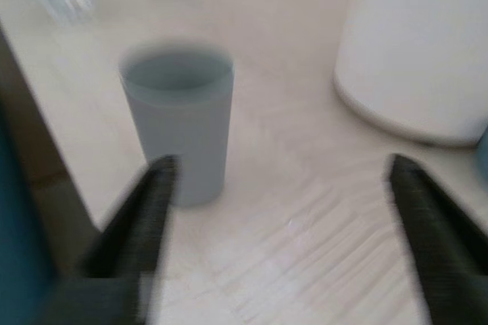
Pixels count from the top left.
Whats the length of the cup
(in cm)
Roughly 12.8 cm.

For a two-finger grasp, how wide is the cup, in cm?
Roughly 6.9 cm.

